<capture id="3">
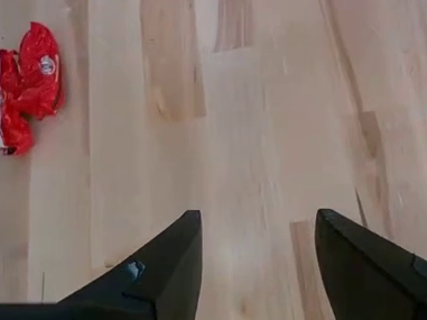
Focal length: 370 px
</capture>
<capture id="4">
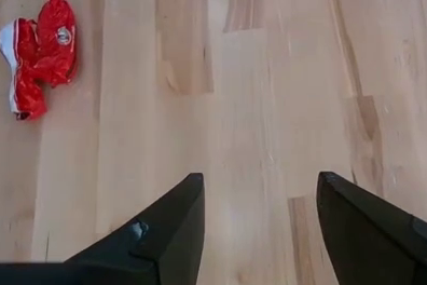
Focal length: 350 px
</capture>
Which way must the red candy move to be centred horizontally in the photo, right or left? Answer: right
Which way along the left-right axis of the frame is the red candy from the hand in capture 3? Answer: left
